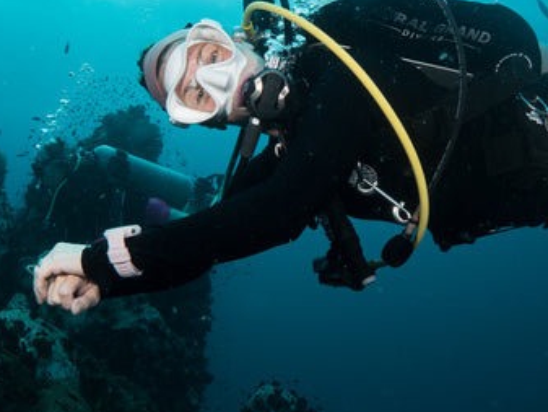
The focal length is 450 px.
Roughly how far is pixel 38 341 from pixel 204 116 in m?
5.25

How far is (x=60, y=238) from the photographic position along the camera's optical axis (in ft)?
33.1

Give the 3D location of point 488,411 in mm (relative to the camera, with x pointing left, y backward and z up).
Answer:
(-14360, -31699, -13439)

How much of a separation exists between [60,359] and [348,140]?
5.89m

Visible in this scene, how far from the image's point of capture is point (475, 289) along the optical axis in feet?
171

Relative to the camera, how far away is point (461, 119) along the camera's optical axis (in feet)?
6.67

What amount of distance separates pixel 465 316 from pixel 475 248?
63.9 feet

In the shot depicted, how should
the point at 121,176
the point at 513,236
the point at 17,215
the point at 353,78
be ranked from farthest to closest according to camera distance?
the point at 513,236 > the point at 17,215 > the point at 121,176 > the point at 353,78

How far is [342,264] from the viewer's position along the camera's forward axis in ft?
8.08

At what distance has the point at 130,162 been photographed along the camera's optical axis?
9.73 meters

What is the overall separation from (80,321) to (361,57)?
846cm

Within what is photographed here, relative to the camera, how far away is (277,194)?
174cm

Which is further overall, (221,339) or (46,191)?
(221,339)

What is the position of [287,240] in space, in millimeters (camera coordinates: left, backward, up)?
(-55, -1895, -131)

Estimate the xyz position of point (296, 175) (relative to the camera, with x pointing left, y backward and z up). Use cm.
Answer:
(-9, -177, 13)

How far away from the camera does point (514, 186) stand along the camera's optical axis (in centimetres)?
264

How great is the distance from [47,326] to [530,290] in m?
57.2

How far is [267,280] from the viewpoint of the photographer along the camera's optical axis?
216ft

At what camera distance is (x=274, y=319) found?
48.2 m

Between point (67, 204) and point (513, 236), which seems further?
point (513, 236)

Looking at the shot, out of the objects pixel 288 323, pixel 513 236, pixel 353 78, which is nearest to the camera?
pixel 353 78

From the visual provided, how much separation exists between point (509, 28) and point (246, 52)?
61.2 inches

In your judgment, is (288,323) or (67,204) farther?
(288,323)
